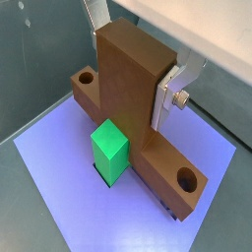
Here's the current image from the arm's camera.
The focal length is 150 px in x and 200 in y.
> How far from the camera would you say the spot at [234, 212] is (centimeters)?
23.9 centimeters
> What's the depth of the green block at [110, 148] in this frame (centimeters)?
15.4 centimeters
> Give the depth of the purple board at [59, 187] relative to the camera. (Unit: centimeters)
18.5 centimeters
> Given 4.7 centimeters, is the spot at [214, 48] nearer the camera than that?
no
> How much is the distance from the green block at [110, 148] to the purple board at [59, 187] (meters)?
0.082 meters
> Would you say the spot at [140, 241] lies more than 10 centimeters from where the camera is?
yes
